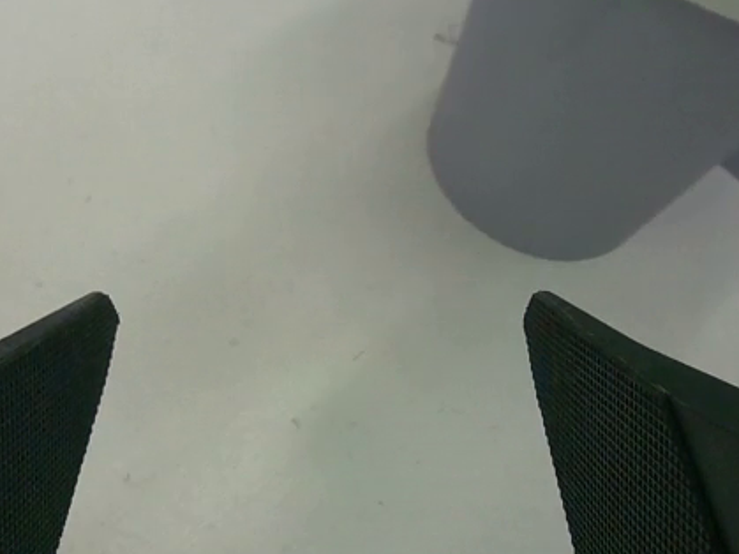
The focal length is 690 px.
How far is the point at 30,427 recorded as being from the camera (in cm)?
11.5

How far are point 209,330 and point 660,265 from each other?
1.182ft

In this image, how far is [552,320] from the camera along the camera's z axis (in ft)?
0.454

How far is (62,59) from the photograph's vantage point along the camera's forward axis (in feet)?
1.731

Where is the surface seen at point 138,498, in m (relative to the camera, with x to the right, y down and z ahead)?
(-0.128, 0.122, 0.385)

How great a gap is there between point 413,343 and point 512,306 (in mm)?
85

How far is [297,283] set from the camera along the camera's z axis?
47.6cm

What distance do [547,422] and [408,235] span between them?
1.252 ft

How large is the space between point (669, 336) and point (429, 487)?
0.752 ft

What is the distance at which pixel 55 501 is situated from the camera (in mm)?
126

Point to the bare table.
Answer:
(268,154)

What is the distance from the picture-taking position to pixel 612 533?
108 mm

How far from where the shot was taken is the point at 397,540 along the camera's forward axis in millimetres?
406

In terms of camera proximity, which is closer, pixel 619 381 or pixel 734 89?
pixel 619 381

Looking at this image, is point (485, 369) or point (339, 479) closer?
point (339, 479)

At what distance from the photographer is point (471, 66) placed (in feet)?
1.512

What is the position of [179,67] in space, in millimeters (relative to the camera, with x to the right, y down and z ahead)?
(-157, -172, 551)
